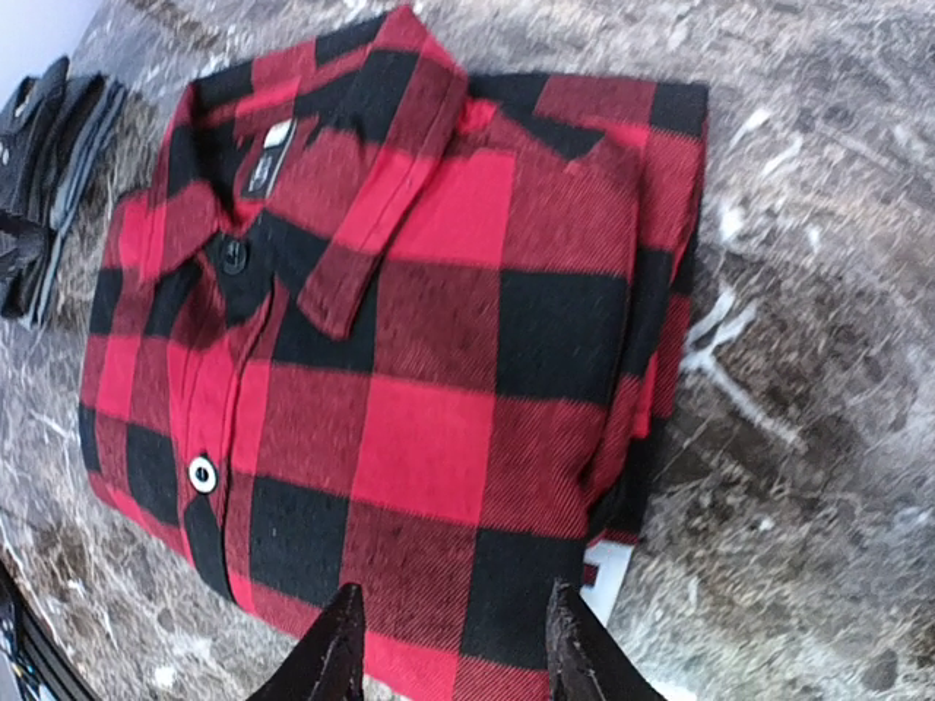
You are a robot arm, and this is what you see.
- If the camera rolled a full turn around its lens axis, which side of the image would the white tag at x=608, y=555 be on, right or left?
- right
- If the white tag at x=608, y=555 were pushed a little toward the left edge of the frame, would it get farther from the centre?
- no
